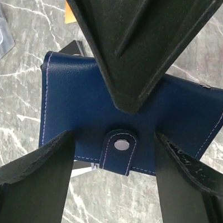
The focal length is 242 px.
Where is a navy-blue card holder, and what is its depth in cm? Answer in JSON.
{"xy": [71, 101], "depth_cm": 13.9}
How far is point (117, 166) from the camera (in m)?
0.157
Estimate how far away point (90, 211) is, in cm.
37.7
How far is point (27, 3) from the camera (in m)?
0.476
